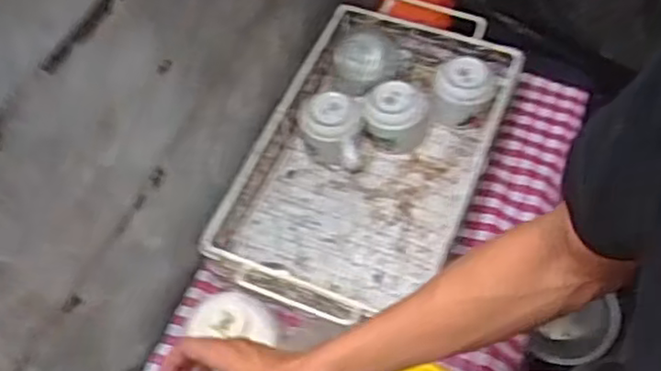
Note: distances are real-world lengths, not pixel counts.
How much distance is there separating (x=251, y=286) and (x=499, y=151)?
374mm

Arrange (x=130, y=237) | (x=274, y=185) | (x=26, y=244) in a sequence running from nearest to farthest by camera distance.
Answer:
(x=26, y=244)
(x=130, y=237)
(x=274, y=185)

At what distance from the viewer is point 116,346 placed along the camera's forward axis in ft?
2.347

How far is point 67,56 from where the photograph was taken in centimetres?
50.2

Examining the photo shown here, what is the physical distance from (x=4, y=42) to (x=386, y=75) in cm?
57.5

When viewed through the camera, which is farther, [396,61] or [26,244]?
[396,61]

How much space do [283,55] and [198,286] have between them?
1.008ft

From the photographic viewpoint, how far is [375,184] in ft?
2.869

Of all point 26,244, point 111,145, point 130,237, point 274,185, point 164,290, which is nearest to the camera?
point 26,244

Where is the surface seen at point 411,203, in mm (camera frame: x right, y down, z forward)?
(100, 22, 852)

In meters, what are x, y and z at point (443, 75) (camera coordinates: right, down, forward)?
(0.146, -0.141, 0.891)

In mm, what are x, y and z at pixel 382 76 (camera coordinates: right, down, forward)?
(70, -147, 935)

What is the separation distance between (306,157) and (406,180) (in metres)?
0.133

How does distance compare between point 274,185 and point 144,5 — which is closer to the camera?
point 144,5

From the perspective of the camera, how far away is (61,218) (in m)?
0.560

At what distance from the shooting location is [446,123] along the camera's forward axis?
914mm

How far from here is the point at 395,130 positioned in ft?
2.828

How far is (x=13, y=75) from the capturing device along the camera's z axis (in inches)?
18.06

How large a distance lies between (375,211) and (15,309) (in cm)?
44.1

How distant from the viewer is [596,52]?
931mm

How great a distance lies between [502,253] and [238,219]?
41.4 centimetres

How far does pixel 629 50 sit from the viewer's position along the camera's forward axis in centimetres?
93.1
